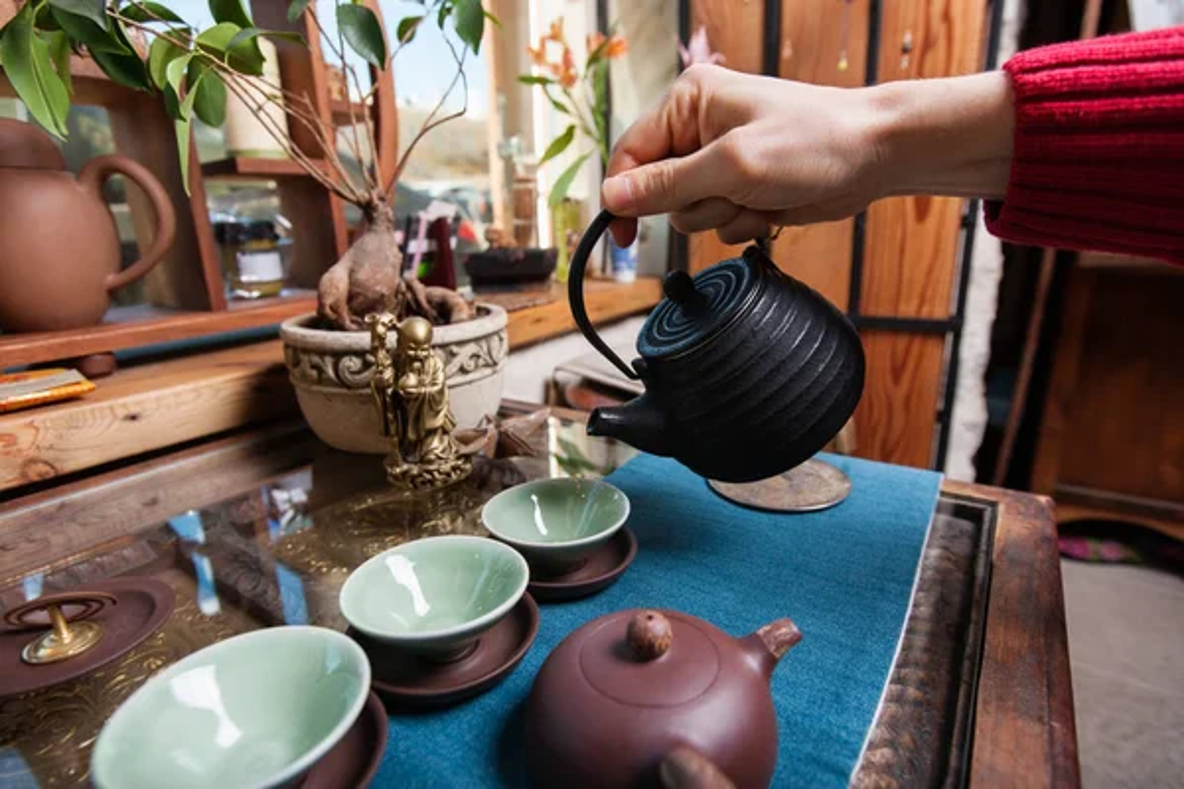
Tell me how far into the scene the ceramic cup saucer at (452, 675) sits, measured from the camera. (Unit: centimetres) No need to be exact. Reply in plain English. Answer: The ceramic cup saucer at (452, 675) lies at roughly 35 centimetres from the camera.
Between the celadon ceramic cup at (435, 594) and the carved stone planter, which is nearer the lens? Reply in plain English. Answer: Looking at the carved stone planter and the celadon ceramic cup at (435, 594), what sits nearer the lens is the celadon ceramic cup.
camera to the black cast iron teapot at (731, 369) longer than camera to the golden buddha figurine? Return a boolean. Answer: False
